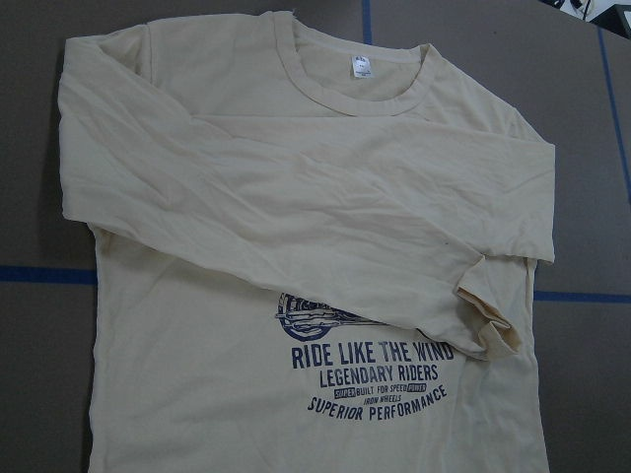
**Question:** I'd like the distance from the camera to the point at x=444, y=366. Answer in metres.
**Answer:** Looks like 0.403 m.

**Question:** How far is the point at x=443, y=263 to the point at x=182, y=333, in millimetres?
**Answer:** Close to 246 mm.

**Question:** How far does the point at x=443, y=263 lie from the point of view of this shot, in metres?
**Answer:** 0.434 m, roughly.

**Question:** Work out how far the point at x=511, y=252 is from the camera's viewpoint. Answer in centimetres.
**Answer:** Roughly 46.9 cm from the viewpoint.

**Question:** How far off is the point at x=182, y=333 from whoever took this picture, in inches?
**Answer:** I'd say 12.5 in.

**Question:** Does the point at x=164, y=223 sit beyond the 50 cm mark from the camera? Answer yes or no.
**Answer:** no

